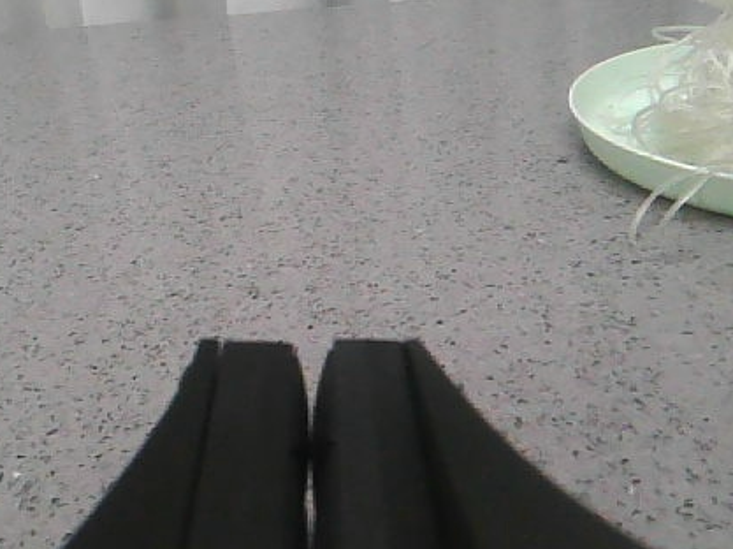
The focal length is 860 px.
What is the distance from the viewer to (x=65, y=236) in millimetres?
343

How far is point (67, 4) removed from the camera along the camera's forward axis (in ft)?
2.354

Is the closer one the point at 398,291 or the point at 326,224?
the point at 398,291

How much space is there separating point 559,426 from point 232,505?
0.160 metres

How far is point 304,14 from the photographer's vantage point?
65.1 centimetres

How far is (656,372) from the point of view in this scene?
247 mm

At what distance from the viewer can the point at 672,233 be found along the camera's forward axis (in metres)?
0.315

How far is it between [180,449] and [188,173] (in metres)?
0.317

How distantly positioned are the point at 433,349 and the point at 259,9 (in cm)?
48.7

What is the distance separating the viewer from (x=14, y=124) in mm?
474

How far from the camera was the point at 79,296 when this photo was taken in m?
0.301

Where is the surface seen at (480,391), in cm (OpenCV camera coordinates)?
(3.1, 3.2, 24.3)

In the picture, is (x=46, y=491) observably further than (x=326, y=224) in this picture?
No

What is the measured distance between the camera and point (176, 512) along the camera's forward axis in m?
0.079

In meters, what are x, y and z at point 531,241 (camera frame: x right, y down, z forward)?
(0.060, -0.012, 0.316)

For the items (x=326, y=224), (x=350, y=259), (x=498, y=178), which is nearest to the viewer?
(x=350, y=259)

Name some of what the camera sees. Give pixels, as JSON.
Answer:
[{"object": "plate", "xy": [614, 125]}]

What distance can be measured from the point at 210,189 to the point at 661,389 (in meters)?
0.211
